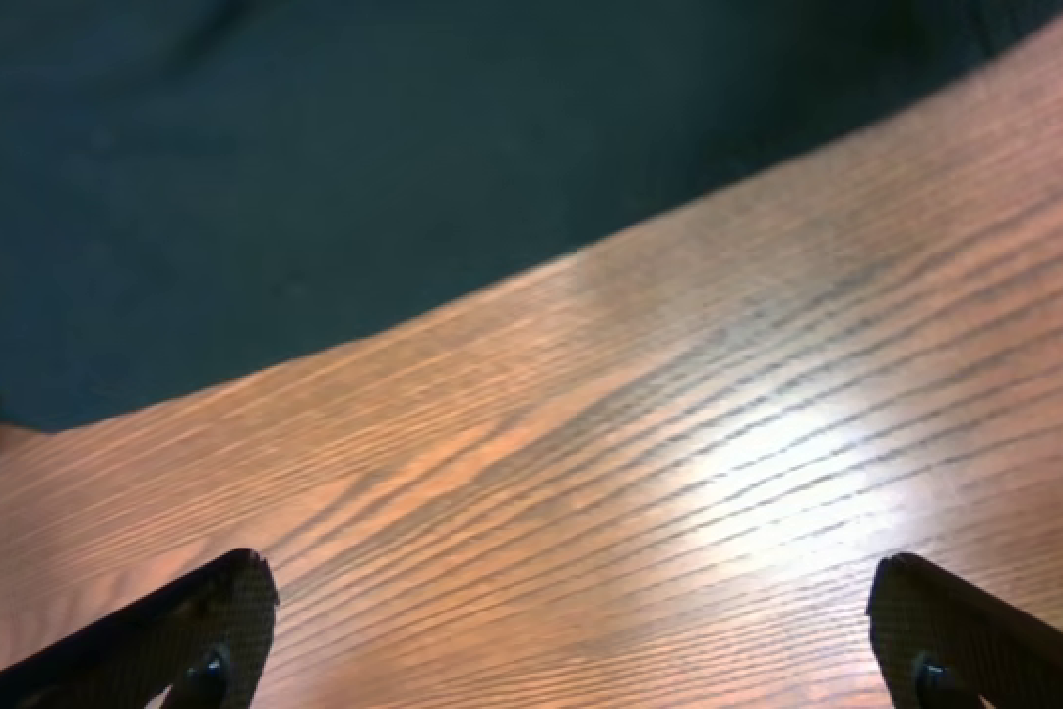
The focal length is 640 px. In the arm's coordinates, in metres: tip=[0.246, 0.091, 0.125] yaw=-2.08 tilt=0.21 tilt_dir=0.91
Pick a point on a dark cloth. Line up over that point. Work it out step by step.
Dark cloth: pixel (250, 174)
Spot straight below the gripper: (655, 305)
Offset right in the image ≈ -0.146 m
Offset up in the image ≈ 0.039 m
Image right, in the arm's axes = (cos(yaw), sin(yaw)) = (cos(-2.08), sin(-2.08)) = (-0.487, -0.873)
Image up, in the arm's axes = (-sin(yaw), cos(yaw)) = (0.873, -0.487)
Move = offset right × image right + offset up × image up = -0.146 × (-0.487, -0.873) + 0.039 × (0.873, -0.487) = (0.105, 0.108) m
Goal = tip + move = (0.246, 0.091) + (0.105, 0.108) = (0.351, 0.199) m
Length of the move = √(0.105² + 0.108²) = 0.151 m
Lined up already (within 0.02 m)? 0.151 ≥ 0.02, so no
